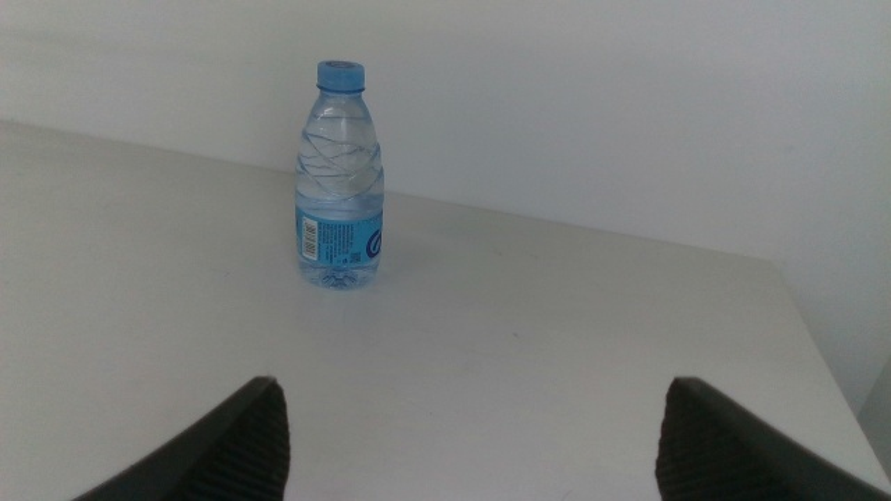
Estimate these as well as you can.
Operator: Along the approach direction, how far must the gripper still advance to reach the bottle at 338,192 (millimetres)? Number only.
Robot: 329
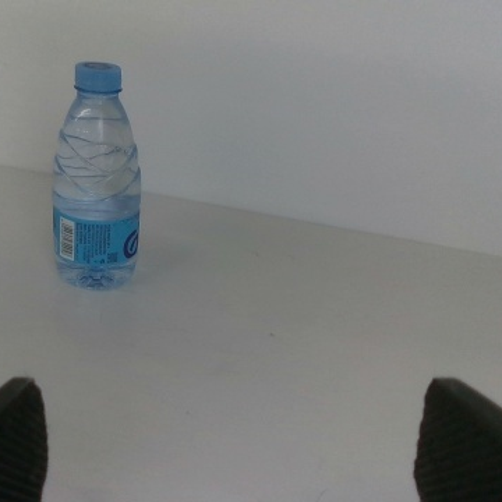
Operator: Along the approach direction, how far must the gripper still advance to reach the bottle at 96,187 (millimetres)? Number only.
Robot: 329
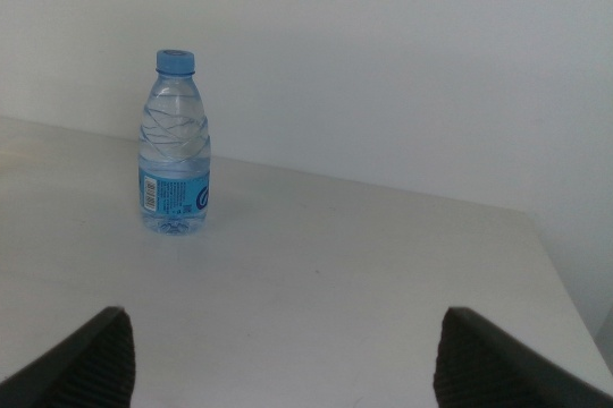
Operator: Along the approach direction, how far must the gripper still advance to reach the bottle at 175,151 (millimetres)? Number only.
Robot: 329
